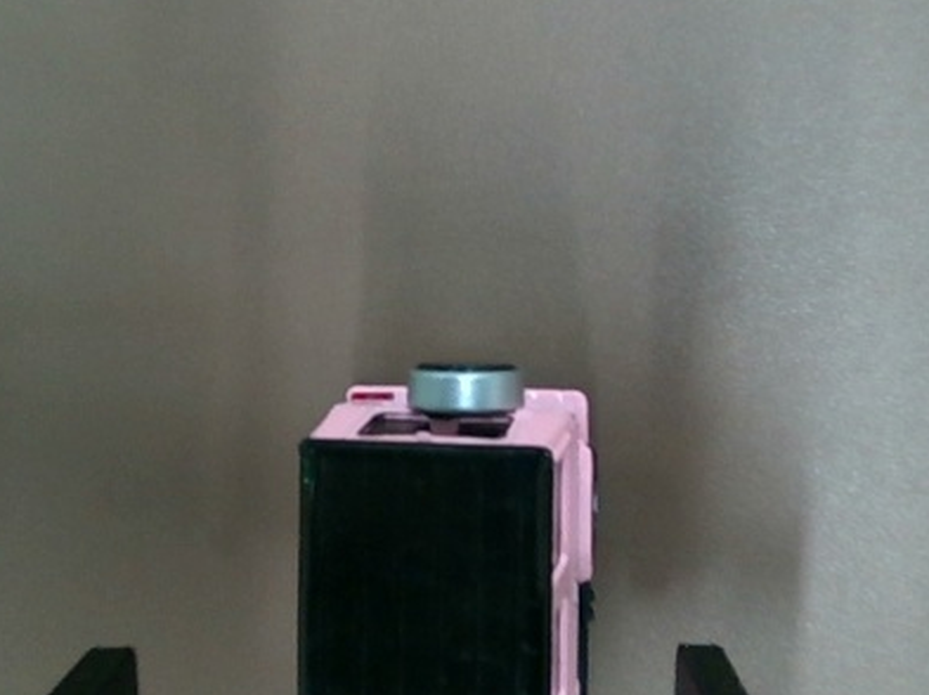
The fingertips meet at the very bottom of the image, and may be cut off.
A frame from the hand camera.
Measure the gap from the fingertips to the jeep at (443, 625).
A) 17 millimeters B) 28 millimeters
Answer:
B
